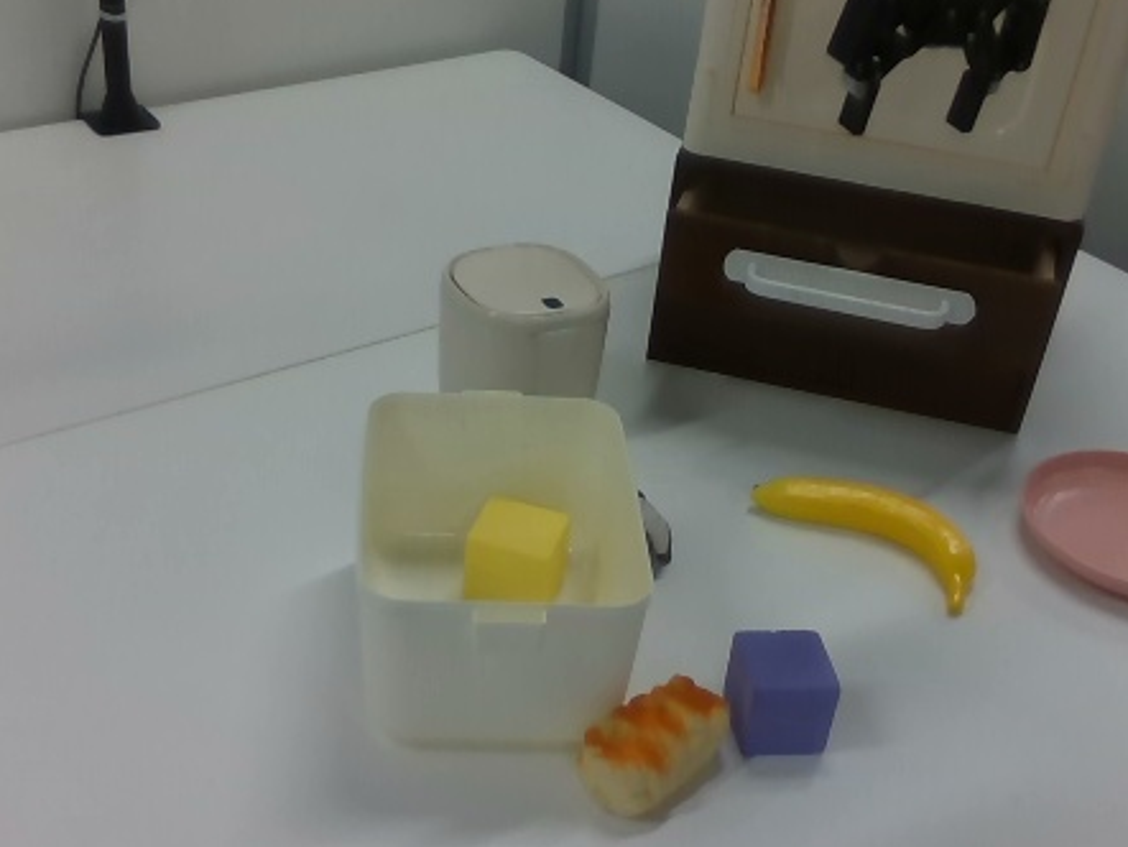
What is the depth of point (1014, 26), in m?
1.03
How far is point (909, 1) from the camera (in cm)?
97.3
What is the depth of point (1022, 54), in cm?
103.6
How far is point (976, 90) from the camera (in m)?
1.05
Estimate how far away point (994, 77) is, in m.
1.04
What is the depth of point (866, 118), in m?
1.01
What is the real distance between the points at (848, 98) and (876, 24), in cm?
5.9
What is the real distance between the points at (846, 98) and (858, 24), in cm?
5.7
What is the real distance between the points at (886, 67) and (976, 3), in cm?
6.9
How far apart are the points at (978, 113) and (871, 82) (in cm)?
9.9
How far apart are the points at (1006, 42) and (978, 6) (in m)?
0.07
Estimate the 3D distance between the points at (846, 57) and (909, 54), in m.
0.04
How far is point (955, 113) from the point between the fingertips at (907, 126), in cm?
4.4
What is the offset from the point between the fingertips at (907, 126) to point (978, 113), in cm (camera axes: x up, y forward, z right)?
1.0, 0.5, 5.0
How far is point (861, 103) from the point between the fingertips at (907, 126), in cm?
5.5
